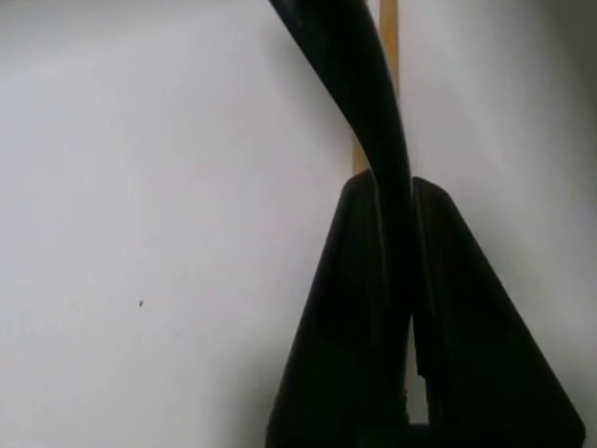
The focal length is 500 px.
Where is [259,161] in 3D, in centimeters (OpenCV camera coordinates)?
(-1.2, -2.0, 15.9)

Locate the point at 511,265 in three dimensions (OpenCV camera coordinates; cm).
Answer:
(6.7, 1.3, 15.0)

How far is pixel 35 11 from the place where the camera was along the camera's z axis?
0.546 ft

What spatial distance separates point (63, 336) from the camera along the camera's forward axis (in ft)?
0.51

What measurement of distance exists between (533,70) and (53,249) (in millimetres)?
163

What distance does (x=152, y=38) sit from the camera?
0.16 metres

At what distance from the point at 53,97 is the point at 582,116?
17.1 centimetres

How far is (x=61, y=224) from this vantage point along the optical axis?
0.523 feet

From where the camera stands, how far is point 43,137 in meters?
0.16

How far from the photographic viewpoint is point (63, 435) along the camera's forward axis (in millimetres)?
152

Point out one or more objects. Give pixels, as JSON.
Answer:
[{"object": "black utensil", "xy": [330, 38]}]

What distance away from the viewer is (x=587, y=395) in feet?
0.47

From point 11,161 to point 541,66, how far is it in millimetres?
172

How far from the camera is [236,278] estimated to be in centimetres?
15.5

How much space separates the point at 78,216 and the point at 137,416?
0.06 meters
